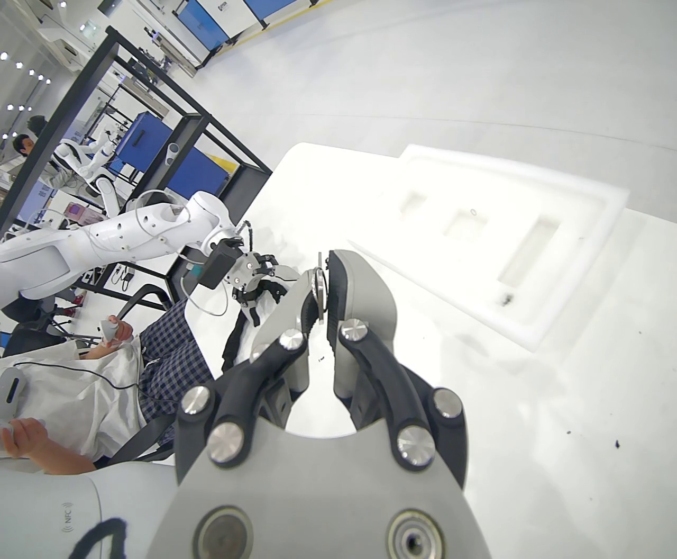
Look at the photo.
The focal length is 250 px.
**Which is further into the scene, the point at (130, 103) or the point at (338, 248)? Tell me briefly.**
The point at (130, 103), I'd say.

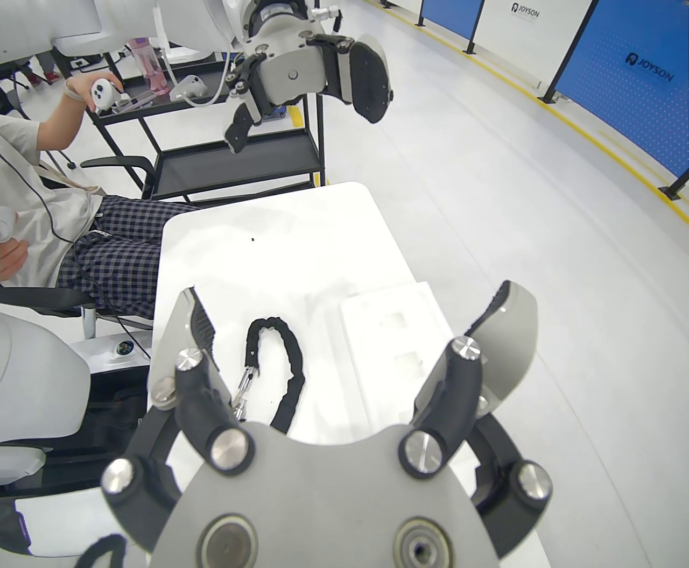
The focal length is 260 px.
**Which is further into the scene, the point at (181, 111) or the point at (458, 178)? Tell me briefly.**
The point at (181, 111), I'd say.

